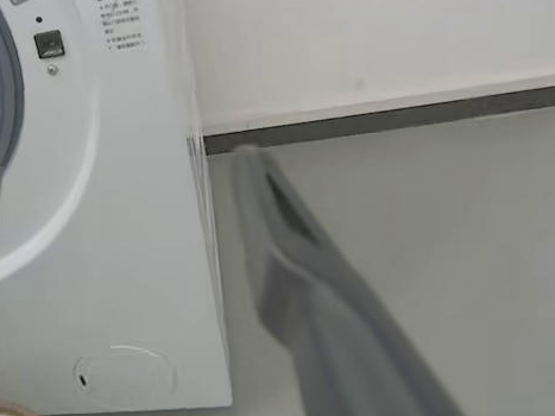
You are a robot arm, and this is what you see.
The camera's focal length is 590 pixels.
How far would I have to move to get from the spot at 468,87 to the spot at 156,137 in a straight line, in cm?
85.1cm.
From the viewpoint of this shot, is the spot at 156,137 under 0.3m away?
No.
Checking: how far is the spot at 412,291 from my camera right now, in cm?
89.0cm.
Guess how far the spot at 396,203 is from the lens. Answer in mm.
1045mm.
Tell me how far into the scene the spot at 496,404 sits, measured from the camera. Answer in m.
0.753m.
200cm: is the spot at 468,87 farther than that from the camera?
No.
